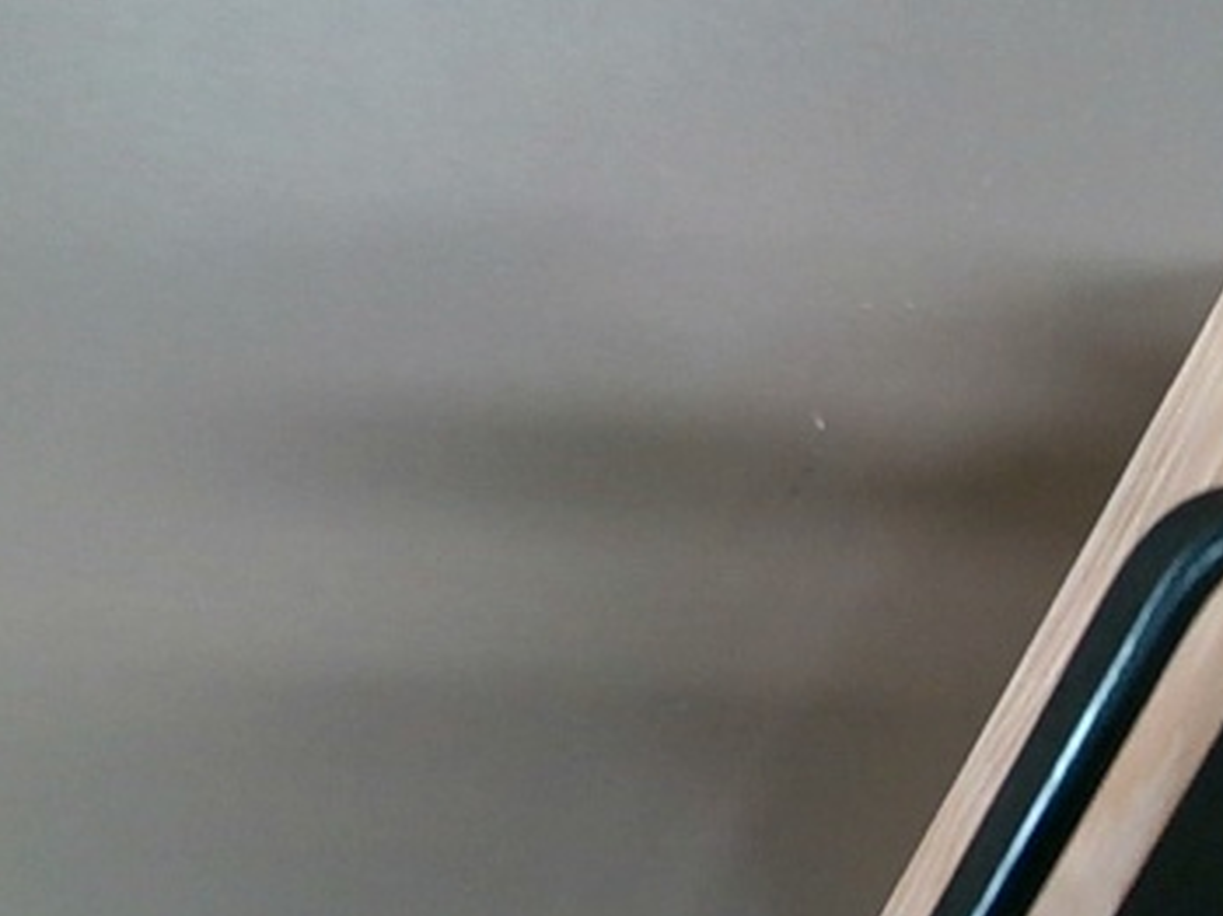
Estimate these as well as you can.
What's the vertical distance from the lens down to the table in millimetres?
It's 420 millimetres up.
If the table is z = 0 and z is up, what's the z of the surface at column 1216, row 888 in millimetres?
It's 249 millimetres up.
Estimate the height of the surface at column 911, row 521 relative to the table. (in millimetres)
It's 0 millimetres up.
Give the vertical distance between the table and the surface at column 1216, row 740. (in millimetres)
It's 233 millimetres up.
